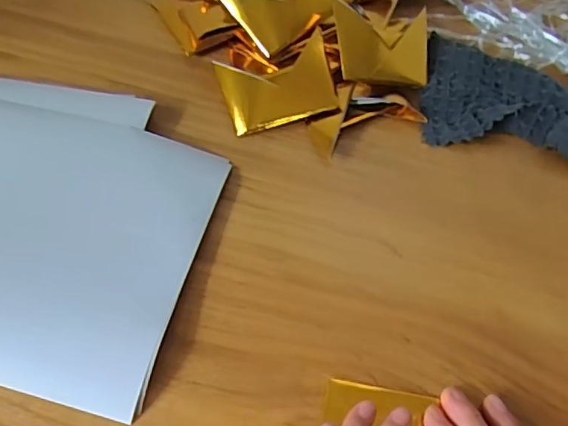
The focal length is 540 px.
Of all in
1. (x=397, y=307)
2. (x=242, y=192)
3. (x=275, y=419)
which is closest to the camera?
(x=275, y=419)

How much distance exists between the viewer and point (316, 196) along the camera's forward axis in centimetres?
44.8

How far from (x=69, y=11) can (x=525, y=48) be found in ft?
1.484

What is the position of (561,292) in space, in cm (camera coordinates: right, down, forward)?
(20.4, 5.8, 39.7)

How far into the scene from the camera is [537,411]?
1.178 feet

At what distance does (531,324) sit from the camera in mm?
388

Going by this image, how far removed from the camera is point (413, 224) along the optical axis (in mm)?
435

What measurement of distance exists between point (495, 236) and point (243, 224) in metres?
0.200

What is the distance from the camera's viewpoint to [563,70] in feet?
1.693

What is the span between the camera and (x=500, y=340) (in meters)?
0.384

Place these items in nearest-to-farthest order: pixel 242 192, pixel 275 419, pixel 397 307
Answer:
pixel 275 419 → pixel 397 307 → pixel 242 192

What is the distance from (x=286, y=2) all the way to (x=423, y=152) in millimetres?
182

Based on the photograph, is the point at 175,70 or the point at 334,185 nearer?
the point at 334,185

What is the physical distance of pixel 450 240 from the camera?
0.426 meters

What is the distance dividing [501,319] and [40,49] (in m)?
0.478

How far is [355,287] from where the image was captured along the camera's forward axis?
404 millimetres

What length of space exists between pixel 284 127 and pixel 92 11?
9.51 inches

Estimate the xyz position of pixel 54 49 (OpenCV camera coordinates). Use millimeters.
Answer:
(-222, -158, 531)

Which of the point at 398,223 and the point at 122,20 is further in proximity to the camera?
the point at 122,20

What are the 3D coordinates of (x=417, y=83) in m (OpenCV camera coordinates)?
(0.124, -0.120, 0.504)

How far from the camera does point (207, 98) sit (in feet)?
1.640

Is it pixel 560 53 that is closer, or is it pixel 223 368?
pixel 223 368

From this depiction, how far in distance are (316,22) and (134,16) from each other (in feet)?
0.623
